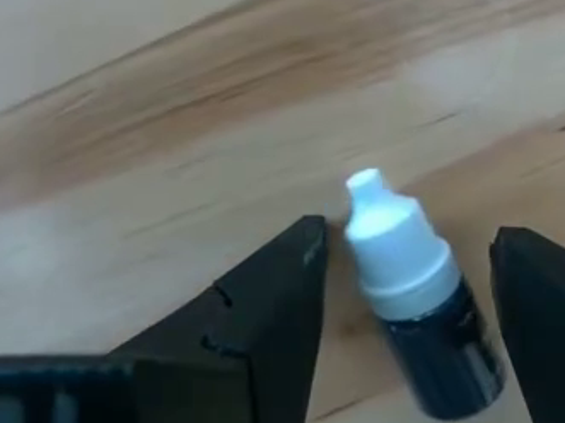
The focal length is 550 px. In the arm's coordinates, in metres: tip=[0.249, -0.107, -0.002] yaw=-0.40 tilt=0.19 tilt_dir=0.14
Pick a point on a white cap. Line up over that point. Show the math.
White cap: pixel (410, 275)
Going straight down, the gripper lands at: (410, 242)
Error right in the image ≈ -0.004 m
Error up in the image ≈ -0.001 m
Image right, in the arm's axes = (cos(yaw), sin(yaw)) = (cos(-0.40), sin(-0.40)) = (0.921, -0.389)
Image up, in the arm's axes = (-sin(yaw), cos(yaw)) = (0.389, 0.921)
Move = error right * image right + error up * image up = -0.004 * (0.921, -0.389) + (-0.001) * (0.389, 0.921) = (-0.004, 0.001) m
Goal = tip + move = (0.249, -0.107) + (-0.004, 0.001) = (0.245, -0.106) m
Distance to move = sqrt((-0.004)^2 + 0.001^2) = 0.004 m
Lined up to begin with (within 0.02 m)? 0.004 < 0.02, so yes
